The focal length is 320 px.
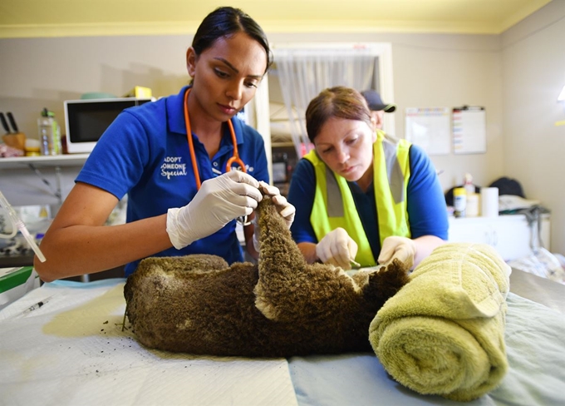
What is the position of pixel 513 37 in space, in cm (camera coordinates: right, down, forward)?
(202, -144, 277)

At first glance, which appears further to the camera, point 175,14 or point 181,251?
point 175,14

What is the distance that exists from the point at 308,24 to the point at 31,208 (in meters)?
2.64

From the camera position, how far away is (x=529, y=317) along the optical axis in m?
0.64

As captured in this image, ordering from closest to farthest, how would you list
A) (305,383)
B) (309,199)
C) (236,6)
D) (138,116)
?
(305,383)
(138,116)
(309,199)
(236,6)

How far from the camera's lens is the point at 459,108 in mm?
2947

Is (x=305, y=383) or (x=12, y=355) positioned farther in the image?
(x=12, y=355)

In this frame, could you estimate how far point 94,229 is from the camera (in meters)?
0.67

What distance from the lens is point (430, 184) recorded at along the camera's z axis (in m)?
1.17

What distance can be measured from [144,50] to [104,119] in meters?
0.78

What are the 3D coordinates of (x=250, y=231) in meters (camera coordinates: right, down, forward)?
(-0.12, 0.10, 1.16)

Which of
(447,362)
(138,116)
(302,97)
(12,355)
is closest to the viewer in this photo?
(447,362)

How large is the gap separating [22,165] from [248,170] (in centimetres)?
237

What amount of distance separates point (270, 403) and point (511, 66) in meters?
3.49

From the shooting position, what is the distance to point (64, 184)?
2.60m

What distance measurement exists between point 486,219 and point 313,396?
2.62m

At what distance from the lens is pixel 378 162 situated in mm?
1177

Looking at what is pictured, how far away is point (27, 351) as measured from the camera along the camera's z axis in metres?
0.61

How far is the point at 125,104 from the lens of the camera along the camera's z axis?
7.29ft

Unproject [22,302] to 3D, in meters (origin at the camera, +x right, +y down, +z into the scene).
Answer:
(-0.75, 0.29, 0.92)

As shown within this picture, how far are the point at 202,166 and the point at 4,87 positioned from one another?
2653 millimetres

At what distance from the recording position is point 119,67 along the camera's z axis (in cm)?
261

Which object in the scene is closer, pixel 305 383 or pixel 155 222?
pixel 305 383
